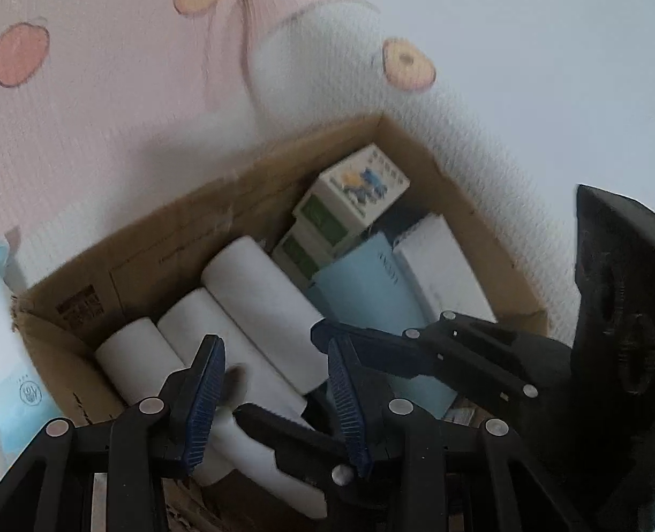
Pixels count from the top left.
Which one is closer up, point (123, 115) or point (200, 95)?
point (123, 115)
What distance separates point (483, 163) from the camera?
245 millimeters
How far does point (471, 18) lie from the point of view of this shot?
249 millimeters
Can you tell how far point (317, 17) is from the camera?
241 millimeters
